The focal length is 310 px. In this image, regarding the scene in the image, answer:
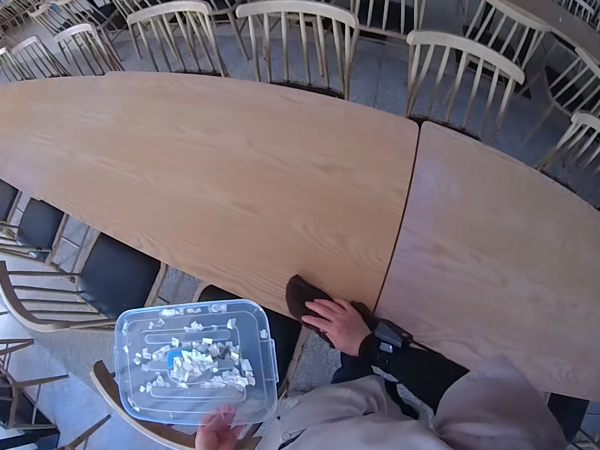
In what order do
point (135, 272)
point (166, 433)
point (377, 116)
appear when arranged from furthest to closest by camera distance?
point (135, 272) > point (377, 116) > point (166, 433)

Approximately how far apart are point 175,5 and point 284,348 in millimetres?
1442

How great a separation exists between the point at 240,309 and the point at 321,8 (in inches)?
39.27

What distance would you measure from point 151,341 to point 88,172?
66.1cm

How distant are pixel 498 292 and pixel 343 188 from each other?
1.644 feet

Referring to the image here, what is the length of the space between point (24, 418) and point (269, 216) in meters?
2.125

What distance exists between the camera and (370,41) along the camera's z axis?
1954 mm

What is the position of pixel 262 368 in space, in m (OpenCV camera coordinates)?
(-0.063, 0.273, 0.534)

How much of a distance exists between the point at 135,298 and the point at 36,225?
0.894 m

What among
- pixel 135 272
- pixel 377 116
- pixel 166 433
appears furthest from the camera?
pixel 135 272

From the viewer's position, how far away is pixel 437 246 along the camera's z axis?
27.50 inches

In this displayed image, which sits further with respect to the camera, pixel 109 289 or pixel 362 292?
pixel 109 289

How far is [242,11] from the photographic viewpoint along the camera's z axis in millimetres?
937

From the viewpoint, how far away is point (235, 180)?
0.774 metres

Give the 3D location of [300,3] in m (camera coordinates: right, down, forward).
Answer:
(0.039, -0.810, 0.911)

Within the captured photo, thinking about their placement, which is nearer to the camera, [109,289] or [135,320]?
[135,320]

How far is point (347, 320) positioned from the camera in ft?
1.999

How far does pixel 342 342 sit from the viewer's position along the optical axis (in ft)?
1.943

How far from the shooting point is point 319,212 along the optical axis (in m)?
0.739

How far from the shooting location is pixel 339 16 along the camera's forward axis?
868 millimetres

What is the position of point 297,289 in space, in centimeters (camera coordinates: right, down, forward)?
(-0.3, 14.4, 68.1)

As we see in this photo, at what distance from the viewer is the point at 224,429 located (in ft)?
1.621
